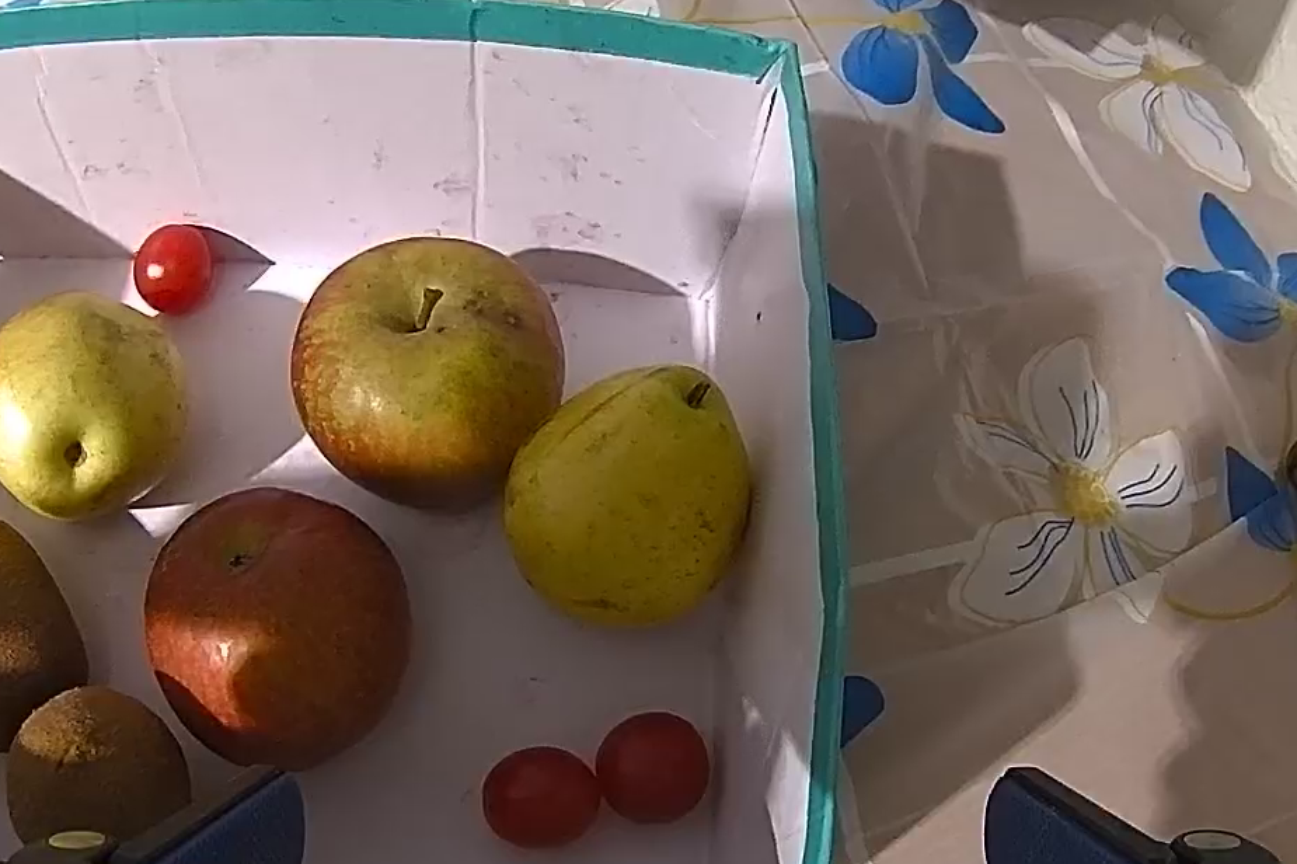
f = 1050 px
- To get the red apple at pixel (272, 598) over to the pear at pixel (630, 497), would it have to go right or left in the image?
= right
- Is the pear narrow enough for the jaws at an opening of 40 mm?
= no
- Toward the teal-rimmed box at pixel (69, 129), how far does the red apple at pixel (272, 598) need to go in each camera direction: left/right, up/down, forward/back? Answer in millimetres. A rough figure will do. Positive means right and down and forward.
= [-86, -132, 37]
- Against the teal-rimmed box at pixel (69, 129), is the pear down or up in the picture?
= down
